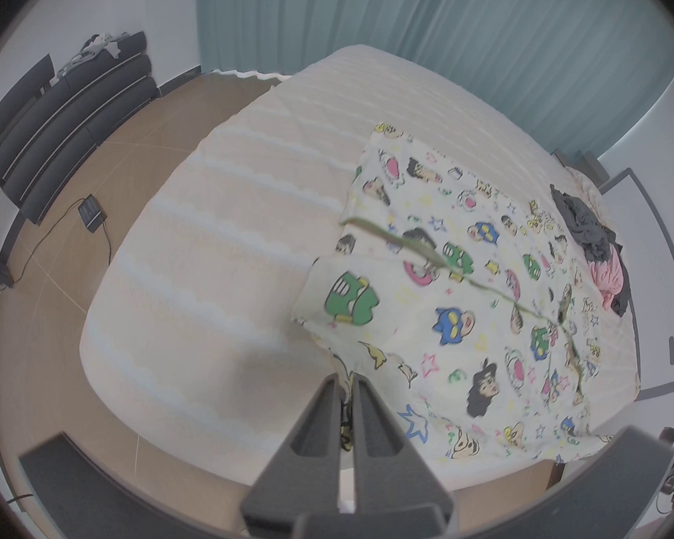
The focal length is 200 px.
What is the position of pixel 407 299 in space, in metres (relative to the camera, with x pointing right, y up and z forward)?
(0.066, -0.029, 0.185)

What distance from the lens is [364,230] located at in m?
0.213

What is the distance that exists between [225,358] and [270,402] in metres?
0.049

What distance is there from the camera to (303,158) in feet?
0.819

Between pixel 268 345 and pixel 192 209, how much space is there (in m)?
0.165

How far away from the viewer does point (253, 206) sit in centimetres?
20.5

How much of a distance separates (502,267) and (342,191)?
0.244m

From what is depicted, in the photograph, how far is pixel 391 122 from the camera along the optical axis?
0.339 metres

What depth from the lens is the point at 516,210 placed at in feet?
1.065

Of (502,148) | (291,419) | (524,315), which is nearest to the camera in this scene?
(291,419)

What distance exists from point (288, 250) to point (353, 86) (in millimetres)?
470

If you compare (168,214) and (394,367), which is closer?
(394,367)

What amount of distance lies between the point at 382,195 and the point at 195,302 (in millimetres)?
227

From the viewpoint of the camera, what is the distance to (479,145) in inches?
16.01

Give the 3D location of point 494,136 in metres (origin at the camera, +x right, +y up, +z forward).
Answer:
(0.516, 0.442, 0.488)

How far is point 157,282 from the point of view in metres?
0.153

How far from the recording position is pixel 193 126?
0.875 m

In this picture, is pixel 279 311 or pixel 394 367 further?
pixel 279 311

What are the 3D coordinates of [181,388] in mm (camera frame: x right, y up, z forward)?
(-125, -94, 125)

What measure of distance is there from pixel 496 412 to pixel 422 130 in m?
0.492

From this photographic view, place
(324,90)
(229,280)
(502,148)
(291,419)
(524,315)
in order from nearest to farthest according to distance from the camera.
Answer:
1. (291,419)
2. (229,280)
3. (524,315)
4. (324,90)
5. (502,148)

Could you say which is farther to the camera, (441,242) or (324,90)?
(324,90)

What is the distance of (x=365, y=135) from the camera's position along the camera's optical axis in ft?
0.982
